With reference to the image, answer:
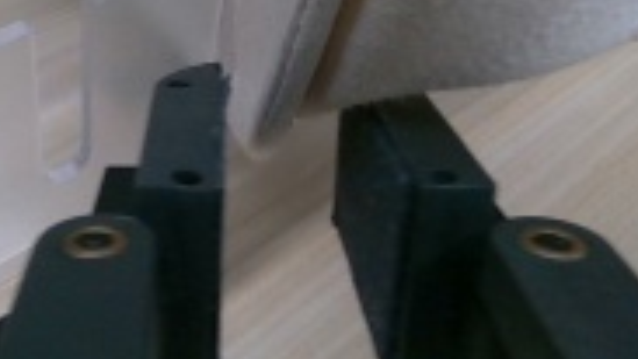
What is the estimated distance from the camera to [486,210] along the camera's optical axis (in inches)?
3.37

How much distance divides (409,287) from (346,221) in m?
0.025

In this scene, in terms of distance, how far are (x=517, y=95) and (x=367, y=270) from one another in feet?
0.444

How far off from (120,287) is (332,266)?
11.4cm

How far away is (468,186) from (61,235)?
4.3cm

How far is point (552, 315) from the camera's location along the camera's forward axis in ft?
0.226

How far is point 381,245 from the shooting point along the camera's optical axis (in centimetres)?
9.3

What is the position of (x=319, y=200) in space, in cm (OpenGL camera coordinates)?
(-0.1, -0.5, -18.8)

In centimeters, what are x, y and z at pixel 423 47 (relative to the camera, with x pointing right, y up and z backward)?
(1.3, 1.7, -9.8)

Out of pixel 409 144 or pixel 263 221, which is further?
pixel 263 221

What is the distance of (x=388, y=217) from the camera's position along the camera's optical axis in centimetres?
9.0

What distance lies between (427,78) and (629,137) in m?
0.135

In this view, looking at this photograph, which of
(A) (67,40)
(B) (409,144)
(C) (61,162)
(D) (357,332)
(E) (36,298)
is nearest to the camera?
(E) (36,298)

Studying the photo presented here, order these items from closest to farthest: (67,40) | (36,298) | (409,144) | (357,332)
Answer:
1. (36,298)
2. (409,144)
3. (357,332)
4. (67,40)

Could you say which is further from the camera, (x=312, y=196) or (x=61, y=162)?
(x=312, y=196)

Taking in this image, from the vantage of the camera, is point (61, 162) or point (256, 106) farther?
point (61, 162)

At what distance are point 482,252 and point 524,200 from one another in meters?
0.121

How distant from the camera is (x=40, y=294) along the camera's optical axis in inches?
2.58

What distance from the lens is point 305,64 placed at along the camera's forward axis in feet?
0.328

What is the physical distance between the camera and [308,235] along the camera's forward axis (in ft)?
0.598

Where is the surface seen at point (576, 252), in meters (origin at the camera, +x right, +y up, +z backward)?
(0.025, -0.007, -0.079)

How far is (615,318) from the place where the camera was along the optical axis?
6.9 cm

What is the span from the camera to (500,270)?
7.8cm
